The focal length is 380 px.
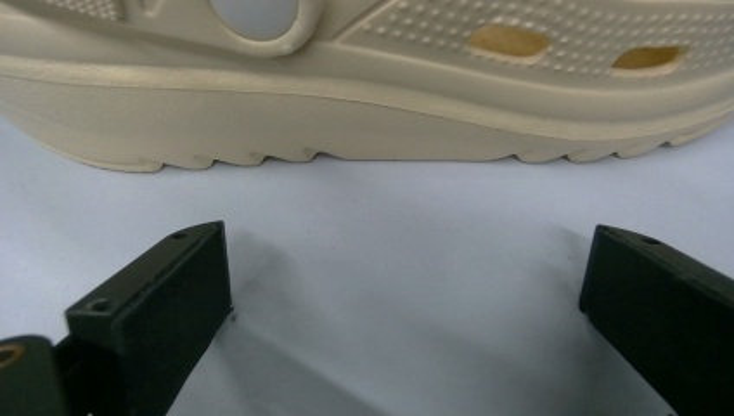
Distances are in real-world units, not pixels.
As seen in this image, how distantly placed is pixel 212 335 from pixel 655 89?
0.124 metres

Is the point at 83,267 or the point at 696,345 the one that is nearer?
the point at 696,345

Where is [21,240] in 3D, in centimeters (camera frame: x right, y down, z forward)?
(-10.5, 1.0, 11.4)

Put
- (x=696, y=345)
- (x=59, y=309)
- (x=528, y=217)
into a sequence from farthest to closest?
1. (x=528, y=217)
2. (x=59, y=309)
3. (x=696, y=345)

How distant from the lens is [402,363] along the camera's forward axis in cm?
9.5

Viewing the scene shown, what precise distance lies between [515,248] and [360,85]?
0.206 feet

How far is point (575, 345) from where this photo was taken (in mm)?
96

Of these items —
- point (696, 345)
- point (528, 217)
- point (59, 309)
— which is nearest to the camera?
point (696, 345)

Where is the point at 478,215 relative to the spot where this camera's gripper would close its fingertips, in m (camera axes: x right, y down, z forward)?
(0.025, -0.004, 0.001)

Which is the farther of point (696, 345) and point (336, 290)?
point (336, 290)

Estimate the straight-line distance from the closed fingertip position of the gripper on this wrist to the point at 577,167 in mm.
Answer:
64

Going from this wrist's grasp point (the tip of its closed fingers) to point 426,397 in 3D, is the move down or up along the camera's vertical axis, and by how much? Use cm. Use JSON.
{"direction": "down", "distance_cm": 4.0}

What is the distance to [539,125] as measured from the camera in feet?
0.340

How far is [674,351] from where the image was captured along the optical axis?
6.5cm

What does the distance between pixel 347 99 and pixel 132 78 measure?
0.052m

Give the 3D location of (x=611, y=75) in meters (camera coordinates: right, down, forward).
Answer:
(0.061, -0.033, 0.093)

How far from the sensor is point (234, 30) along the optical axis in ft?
0.259

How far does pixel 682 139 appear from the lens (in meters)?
0.118

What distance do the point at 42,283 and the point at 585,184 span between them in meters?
0.154

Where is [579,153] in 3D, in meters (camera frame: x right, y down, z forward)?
(0.066, -0.017, 0.115)

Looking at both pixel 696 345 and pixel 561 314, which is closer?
pixel 696 345

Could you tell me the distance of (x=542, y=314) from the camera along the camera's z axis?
0.100m

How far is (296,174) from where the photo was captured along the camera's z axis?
12.2 centimetres

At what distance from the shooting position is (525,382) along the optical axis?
9.2cm

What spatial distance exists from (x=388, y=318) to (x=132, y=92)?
87 mm

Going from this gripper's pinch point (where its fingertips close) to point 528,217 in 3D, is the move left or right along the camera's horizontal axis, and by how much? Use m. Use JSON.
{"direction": "right", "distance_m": 0.040}

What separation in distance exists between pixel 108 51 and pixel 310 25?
4.8 cm
